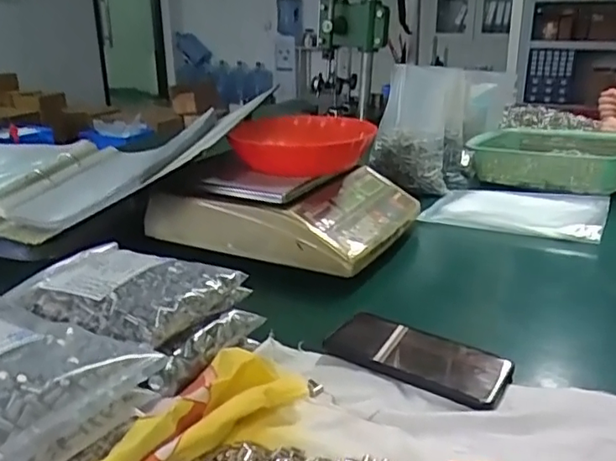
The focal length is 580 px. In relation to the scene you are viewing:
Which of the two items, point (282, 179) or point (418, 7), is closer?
point (282, 179)

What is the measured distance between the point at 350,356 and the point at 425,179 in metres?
0.58

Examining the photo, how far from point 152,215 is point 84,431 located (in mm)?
461

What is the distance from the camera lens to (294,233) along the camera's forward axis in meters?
0.71

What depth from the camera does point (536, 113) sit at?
1473 mm

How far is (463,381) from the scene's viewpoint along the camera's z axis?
50.1 cm

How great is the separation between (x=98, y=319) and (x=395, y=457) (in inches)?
9.76

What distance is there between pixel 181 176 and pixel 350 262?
0.25 metres

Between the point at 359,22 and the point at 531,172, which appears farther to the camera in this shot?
the point at 359,22

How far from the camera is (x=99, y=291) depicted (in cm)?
47.7

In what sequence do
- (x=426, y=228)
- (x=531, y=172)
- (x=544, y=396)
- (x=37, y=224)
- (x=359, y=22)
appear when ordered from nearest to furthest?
(x=544, y=396), (x=37, y=224), (x=426, y=228), (x=531, y=172), (x=359, y=22)

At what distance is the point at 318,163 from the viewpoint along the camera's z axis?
807mm

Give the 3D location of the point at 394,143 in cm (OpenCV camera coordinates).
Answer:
(15.6, -15.6, 105.3)

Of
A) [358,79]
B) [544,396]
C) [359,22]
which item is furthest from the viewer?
[358,79]

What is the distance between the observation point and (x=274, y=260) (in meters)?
0.75

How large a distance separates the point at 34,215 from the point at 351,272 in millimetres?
444

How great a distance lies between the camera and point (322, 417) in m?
0.47

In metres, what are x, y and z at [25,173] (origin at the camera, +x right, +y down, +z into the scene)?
(-0.435, -0.087, 0.901)

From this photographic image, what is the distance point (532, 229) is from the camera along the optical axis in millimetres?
856

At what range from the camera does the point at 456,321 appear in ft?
2.25

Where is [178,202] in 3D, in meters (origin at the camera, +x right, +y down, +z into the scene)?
(-0.174, -0.038, 0.785)

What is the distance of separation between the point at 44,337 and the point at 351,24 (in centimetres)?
134.8

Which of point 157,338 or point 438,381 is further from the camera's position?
point 438,381
